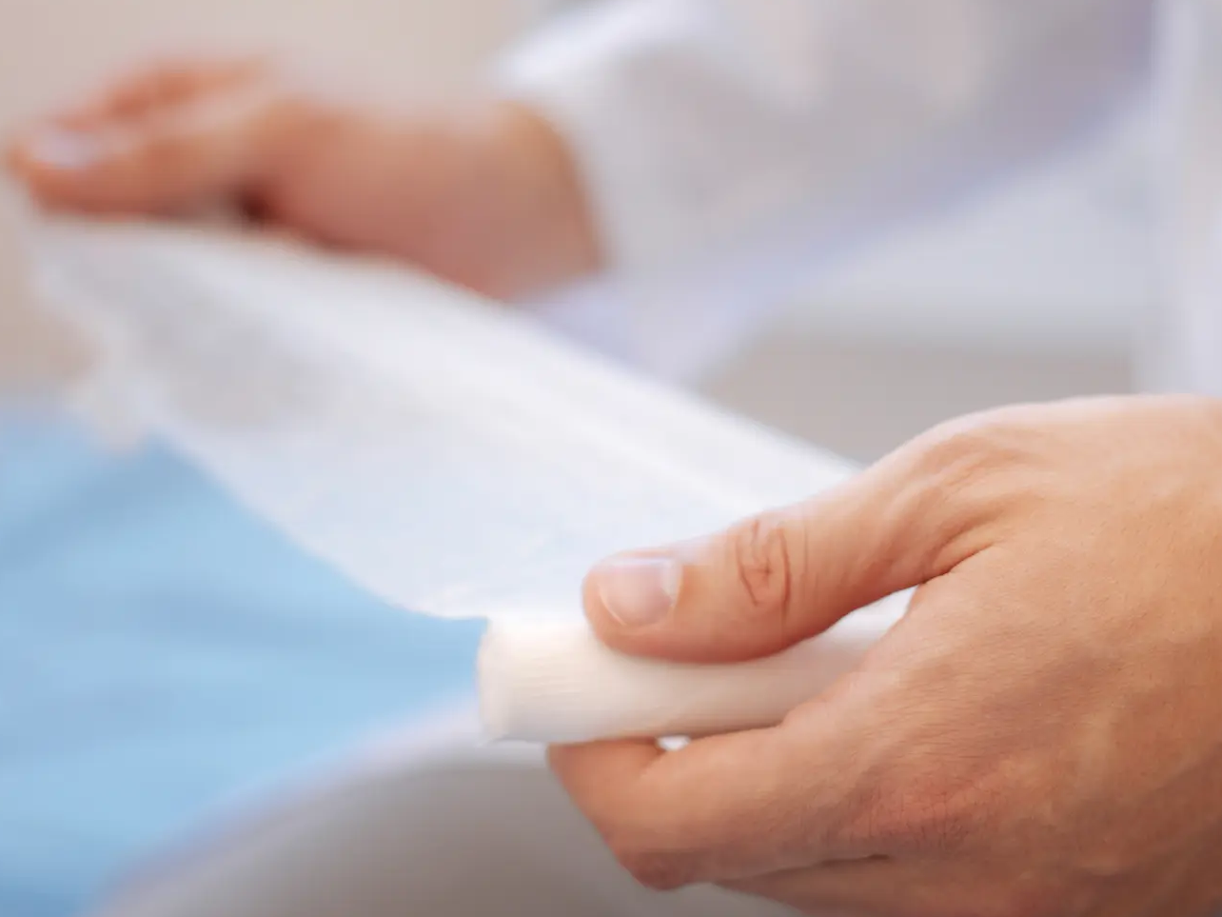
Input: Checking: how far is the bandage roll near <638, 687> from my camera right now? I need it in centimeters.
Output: Approximately 38.0cm.
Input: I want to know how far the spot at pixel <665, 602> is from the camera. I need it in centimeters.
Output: About 37.7cm from the camera.
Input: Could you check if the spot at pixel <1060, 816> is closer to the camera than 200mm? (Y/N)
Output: N.
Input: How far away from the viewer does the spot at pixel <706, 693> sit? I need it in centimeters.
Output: I'd estimate 38.2cm.
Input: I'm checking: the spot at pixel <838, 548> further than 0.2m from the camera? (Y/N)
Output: Y.
